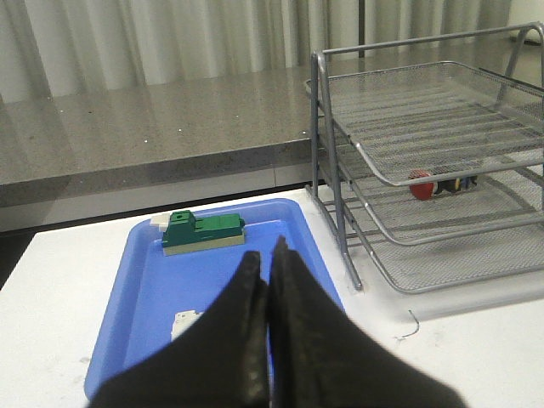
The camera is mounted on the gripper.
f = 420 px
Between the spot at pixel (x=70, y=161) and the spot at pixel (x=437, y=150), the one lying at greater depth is the spot at pixel (x=70, y=161).
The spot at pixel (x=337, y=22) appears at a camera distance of 52.2 inches.
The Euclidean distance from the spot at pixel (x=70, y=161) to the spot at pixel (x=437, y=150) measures 23.5 inches.
